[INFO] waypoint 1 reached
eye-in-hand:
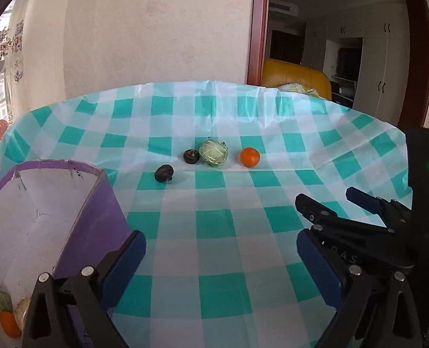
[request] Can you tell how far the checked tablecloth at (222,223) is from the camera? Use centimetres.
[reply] About 27.4 centimeters.
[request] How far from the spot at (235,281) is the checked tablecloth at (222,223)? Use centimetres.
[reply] About 9.8 centimeters.
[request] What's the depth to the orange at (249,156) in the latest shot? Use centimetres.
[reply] About 39.1 centimeters.
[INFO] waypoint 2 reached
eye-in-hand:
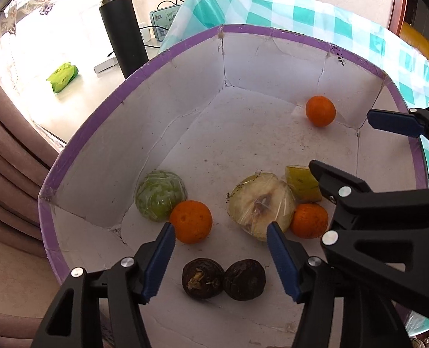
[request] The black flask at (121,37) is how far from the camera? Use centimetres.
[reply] About 25.0 centimeters.
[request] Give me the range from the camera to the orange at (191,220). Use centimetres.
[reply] About 15.9 centimeters.
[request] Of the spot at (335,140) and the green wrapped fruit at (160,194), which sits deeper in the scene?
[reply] The spot at (335,140).
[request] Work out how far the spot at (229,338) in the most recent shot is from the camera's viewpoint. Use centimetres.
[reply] About 9.7 centimeters.
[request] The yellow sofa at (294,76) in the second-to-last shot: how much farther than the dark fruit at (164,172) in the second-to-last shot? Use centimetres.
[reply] About 90.1 centimeters.
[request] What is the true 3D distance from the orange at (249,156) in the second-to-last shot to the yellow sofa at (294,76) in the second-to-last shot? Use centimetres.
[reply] About 126.9 centimeters.
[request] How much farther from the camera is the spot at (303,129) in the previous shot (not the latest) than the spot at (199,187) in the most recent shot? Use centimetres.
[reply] 25.0 centimeters.
